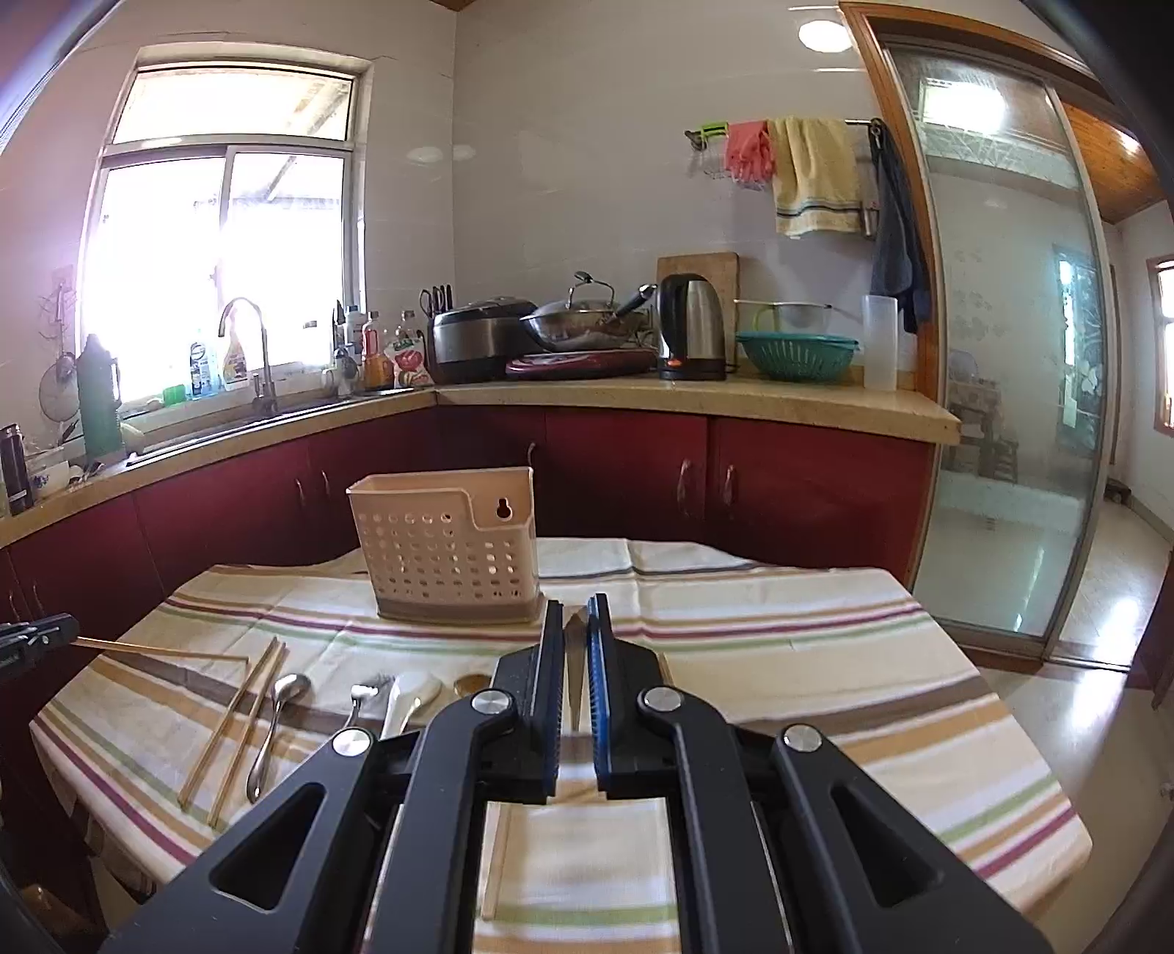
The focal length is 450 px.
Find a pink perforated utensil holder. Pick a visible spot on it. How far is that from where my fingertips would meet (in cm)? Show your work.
Where the fingertips would meet: at (576, 627), depth ~ 12.9 cm
Pink perforated utensil holder: at (448, 547), depth ~ 41.1 cm
Ahead = object depth - fingertip depth = 41.1 - 12.9 = 28.2 cm
Right of the fingertips ~ -11.8 cm
Down from the fingertips ~ 0.6 cm
Straight-line distance = sqrt(ahead**2 + right**2 + down**2) = sqrt(28.2**2 + (-11.8)**2 + 0.6**2) = 30.6 cm
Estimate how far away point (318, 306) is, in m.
1.355
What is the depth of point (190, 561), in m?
0.630
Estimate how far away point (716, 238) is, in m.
1.073
